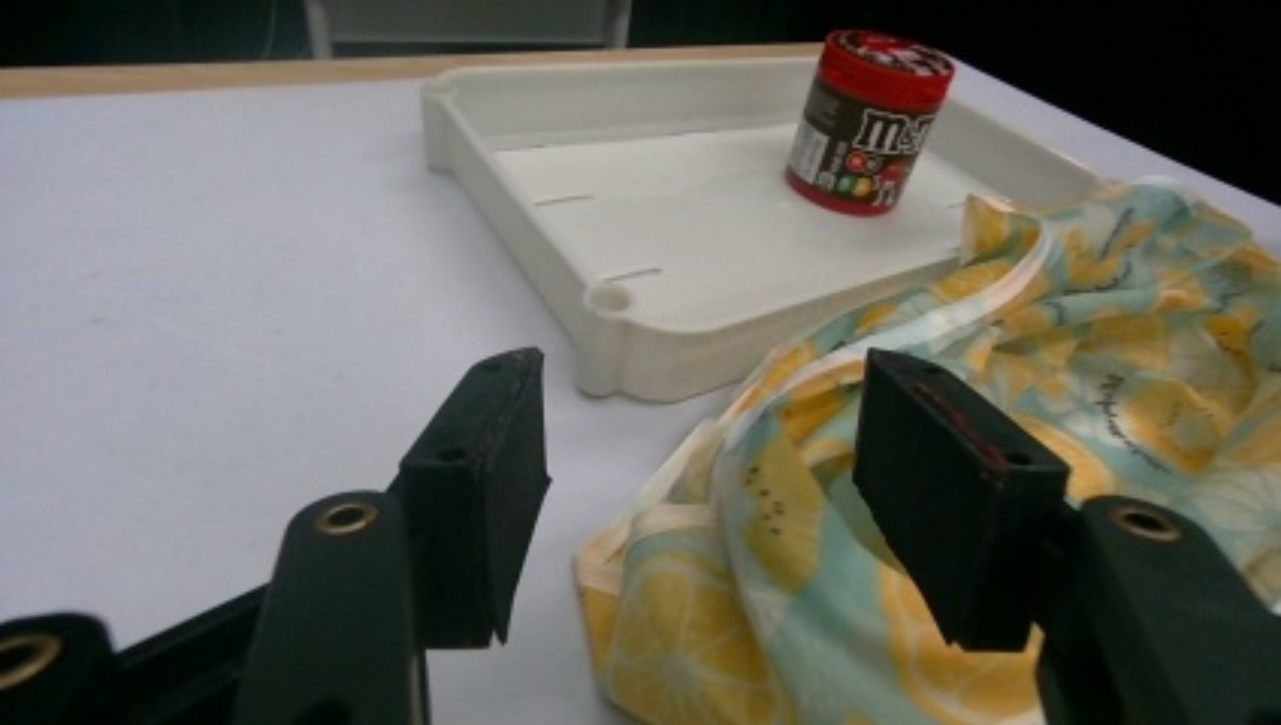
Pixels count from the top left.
Would you be wrong to say the red-lidded round jar at x=883, y=80 is in neither the centre nor the right of the picture?
[a] yes
[b] no
[a] yes
Was the camera aimed too far right to have the lemon-print cloth at x=1101, y=315 centred?
[a] yes
[b] no
[b] no
Moving the red-lidded round jar at x=883, y=80 away from the photo's centre by pushing: which side is the pusher on, left or right?
[a] left
[b] right
[a] left
